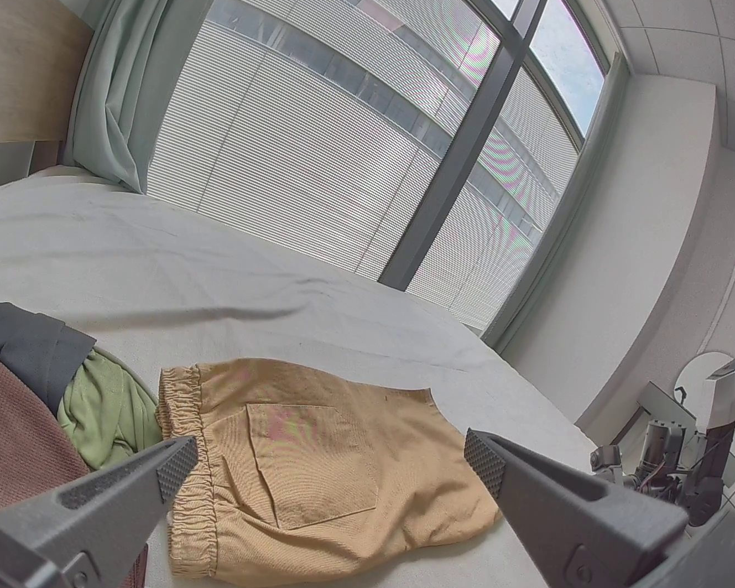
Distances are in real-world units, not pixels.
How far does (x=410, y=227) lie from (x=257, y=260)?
953 millimetres

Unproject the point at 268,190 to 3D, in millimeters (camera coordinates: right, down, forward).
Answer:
(-394, -424, 1077)

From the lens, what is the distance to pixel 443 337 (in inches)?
42.83

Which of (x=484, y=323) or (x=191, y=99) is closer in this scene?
(x=191, y=99)

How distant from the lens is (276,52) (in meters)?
0.847

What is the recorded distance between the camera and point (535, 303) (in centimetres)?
194.1

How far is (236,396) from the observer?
0.240 m

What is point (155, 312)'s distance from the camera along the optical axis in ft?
1.111

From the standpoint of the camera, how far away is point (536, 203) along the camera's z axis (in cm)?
179.1

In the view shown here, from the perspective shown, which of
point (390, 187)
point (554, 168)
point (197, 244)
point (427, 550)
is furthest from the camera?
point (554, 168)

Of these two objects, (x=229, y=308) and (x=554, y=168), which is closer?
(x=229, y=308)

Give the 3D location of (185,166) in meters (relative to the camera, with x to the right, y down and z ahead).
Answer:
(-0.658, -0.478, 0.871)

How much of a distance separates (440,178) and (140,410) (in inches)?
61.17

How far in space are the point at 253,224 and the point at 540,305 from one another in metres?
1.929

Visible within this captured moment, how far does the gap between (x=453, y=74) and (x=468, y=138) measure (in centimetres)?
34.3

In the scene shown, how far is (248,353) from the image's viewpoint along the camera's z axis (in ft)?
1.281

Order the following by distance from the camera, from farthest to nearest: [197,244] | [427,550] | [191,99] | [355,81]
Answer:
[355,81] → [191,99] → [197,244] → [427,550]

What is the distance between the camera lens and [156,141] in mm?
736

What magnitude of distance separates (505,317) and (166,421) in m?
2.107

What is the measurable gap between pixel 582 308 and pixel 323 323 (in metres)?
1.889

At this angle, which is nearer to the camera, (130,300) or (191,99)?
(130,300)

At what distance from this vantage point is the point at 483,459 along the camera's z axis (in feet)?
0.283

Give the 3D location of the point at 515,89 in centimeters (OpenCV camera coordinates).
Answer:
(90.7, -119.1, 139.9)
